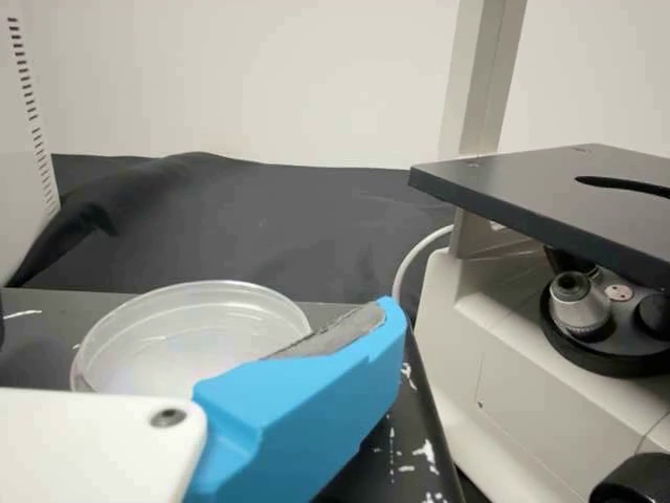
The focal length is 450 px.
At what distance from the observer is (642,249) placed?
6.86 inches

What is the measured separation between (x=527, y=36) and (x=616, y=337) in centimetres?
94.1

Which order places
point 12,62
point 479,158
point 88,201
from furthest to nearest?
1. point 88,201
2. point 12,62
3. point 479,158

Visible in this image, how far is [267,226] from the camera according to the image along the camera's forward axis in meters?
0.75

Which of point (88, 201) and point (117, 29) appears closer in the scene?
point (88, 201)

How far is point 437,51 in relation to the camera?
1.05m

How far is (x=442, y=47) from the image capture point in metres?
1.04

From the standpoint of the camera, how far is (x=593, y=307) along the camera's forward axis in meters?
0.23

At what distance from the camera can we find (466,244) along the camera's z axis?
321 mm

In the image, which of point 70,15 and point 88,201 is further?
point 70,15

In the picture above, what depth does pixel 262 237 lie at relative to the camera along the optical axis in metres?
0.71

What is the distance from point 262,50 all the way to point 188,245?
0.62m

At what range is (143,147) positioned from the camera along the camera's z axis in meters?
1.21

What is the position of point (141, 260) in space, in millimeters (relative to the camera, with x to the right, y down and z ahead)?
(-259, 13, 614)

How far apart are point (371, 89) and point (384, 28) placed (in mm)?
131

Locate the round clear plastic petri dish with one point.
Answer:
[179,335]

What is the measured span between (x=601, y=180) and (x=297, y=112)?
0.94m

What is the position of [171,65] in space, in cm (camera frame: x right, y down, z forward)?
(-39.7, -44.7, 111.2)
